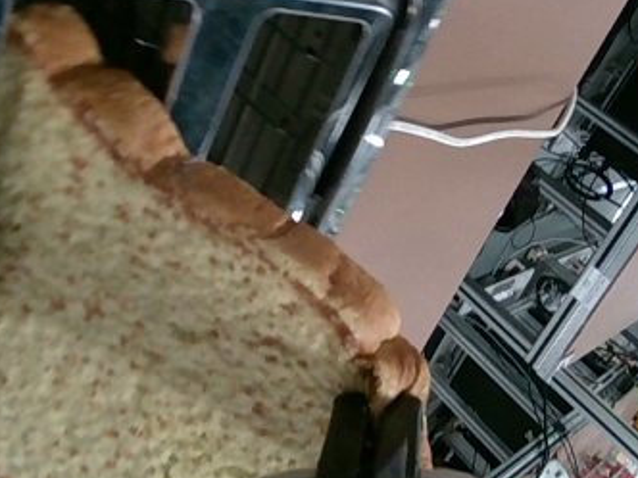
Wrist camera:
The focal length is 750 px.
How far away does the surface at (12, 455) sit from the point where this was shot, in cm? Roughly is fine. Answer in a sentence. The depth of the surface at (12, 455) is 19 cm.
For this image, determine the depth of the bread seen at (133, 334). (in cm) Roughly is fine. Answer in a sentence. The bread seen at (133, 334) lies at roughly 17 cm from the camera.
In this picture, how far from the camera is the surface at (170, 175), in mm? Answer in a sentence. The camera sees the surface at (170, 175) at a depth of 154 mm.
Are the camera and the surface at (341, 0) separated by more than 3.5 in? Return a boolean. True
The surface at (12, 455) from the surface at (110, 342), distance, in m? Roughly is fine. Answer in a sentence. The estimated distance from the surface at (110, 342) to the surface at (12, 455) is 0.04 m.
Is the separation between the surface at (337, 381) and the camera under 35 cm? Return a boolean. True
